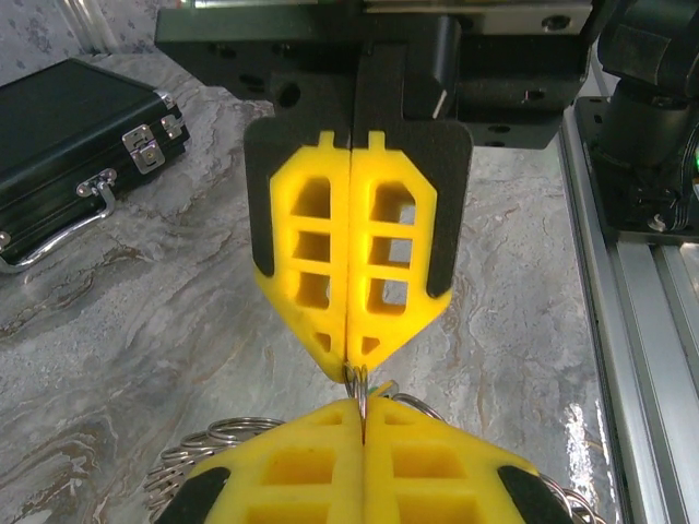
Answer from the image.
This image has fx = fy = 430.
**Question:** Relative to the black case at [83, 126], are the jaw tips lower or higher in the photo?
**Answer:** lower

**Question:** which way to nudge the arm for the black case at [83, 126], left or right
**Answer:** left

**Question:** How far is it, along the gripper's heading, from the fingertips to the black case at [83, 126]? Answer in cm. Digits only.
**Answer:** 31.0

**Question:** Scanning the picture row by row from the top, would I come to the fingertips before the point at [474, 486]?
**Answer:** yes

